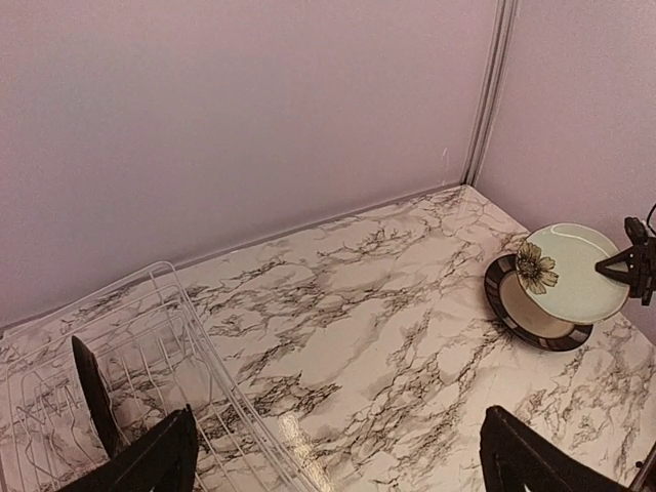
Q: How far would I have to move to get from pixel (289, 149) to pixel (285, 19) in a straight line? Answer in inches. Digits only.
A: 8.8
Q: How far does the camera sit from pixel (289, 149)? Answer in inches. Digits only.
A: 22.9
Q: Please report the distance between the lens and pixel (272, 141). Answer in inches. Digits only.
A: 21.9
